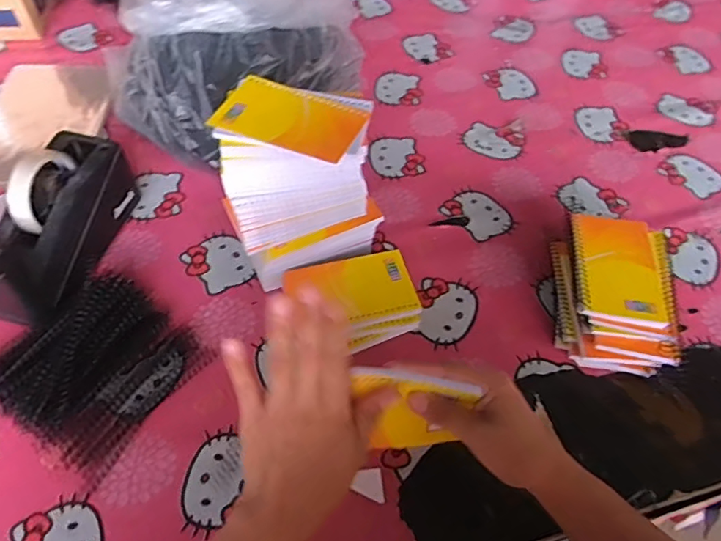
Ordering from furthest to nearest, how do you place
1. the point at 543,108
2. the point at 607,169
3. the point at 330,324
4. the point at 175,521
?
1. the point at 543,108
2. the point at 607,169
3. the point at 175,521
4. the point at 330,324

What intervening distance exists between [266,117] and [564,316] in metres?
0.37

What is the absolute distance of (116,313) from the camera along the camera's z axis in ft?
1.80

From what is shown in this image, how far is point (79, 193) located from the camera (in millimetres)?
573

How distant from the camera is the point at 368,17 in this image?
974 millimetres

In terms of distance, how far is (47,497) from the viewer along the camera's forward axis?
0.47 metres

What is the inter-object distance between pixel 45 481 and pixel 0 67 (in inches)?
26.80

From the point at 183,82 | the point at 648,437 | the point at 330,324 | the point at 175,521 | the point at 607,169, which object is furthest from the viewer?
the point at 607,169

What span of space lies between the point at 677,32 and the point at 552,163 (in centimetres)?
52.6

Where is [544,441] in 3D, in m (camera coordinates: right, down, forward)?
(0.137, 0.128, 0.404)

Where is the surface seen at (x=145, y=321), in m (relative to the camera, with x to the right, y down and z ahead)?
(-0.225, 0.053, 0.567)

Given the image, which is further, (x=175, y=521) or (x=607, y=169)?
(x=607, y=169)

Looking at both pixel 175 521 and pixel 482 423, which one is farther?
pixel 175 521

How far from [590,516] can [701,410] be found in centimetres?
23.4

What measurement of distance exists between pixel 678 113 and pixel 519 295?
1.576ft

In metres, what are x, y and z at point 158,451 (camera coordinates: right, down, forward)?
(-0.186, 0.167, 0.500)

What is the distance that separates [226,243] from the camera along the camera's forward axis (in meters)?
0.65

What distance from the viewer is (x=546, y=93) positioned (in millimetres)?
856

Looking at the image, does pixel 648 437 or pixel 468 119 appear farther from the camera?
pixel 468 119

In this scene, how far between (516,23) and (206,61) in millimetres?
615

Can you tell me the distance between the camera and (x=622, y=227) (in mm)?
594

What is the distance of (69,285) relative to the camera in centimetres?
57.4

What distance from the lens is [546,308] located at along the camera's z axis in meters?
0.61
